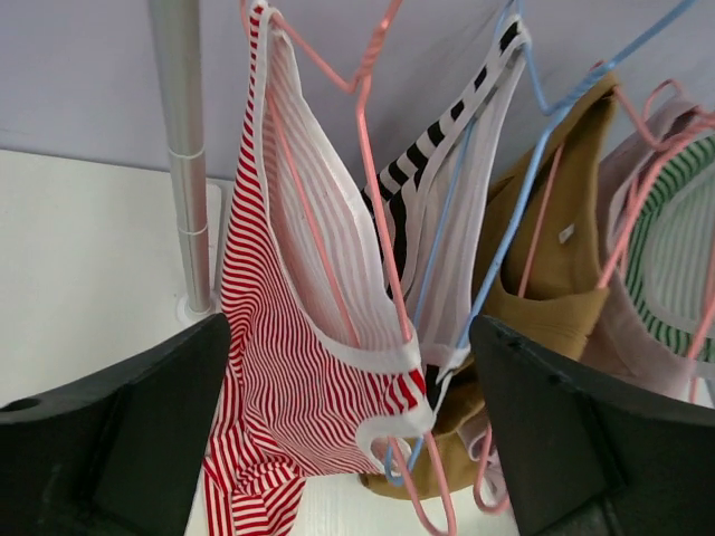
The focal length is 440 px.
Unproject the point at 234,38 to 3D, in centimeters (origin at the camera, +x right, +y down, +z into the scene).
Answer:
(-12.3, -22.9, 42.3)

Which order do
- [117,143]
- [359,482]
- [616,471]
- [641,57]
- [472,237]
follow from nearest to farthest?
[616,471] → [472,237] → [641,57] → [359,482] → [117,143]

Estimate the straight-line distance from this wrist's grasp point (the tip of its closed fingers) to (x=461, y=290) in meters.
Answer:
0.138

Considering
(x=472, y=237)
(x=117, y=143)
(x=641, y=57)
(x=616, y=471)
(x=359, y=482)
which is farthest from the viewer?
(x=117, y=143)

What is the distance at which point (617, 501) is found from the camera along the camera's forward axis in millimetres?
69

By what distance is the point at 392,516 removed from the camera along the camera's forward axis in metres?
0.522

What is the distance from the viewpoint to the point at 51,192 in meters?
0.578

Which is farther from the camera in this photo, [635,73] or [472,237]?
[635,73]

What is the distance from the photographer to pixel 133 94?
0.492 metres

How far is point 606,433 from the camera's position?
0.231ft

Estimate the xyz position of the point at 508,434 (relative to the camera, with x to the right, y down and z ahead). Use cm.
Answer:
(3.9, 4.3, 11.4)

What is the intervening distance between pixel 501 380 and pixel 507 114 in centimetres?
47.9

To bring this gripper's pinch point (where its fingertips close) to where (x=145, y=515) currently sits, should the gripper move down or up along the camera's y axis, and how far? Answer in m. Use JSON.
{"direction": "down", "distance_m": 0.031}

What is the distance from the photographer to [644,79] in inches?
18.55

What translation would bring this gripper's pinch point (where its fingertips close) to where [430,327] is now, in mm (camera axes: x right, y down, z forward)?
(49, 17, 139)

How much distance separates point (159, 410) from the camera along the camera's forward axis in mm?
94

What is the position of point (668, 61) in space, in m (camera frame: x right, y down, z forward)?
(0.323, -0.219, 0.450)

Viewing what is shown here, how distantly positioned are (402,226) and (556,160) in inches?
5.87

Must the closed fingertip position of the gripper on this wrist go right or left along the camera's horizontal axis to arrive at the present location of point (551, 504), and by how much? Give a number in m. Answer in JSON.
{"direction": "right", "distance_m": 0.042}

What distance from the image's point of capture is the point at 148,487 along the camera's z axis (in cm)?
9.0

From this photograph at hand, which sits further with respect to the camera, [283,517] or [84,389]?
[283,517]

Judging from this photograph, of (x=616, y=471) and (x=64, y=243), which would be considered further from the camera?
(x=64, y=243)

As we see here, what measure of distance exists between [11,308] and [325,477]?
425 mm

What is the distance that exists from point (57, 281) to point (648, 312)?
666 millimetres

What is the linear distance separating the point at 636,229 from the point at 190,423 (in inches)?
20.39

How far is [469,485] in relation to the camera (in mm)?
550

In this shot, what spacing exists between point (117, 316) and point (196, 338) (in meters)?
0.493
